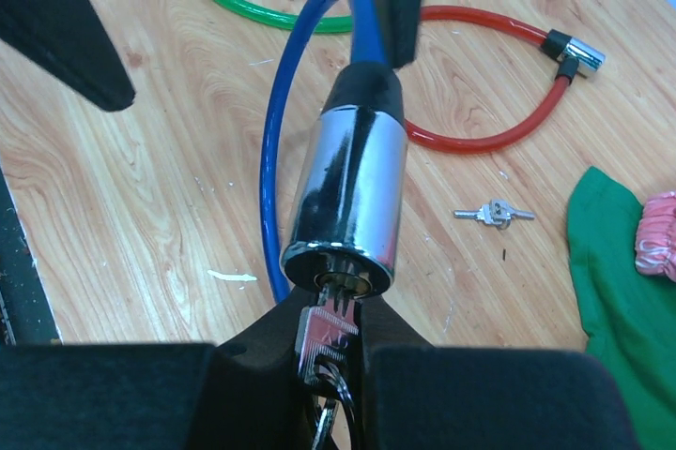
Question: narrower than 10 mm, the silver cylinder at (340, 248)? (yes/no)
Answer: No.

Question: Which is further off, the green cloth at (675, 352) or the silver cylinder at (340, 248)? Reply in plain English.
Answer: When the green cloth at (675, 352) and the silver cylinder at (340, 248) are compared by camera distance, the farther is the green cloth.

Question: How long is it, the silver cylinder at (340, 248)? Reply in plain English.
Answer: In real life, the silver cylinder at (340, 248) is about 4.1 cm long.

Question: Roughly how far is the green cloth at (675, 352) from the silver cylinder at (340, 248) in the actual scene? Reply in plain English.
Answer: The silver cylinder at (340, 248) lies at a distance from the green cloth at (675, 352) of about 35.9 cm.

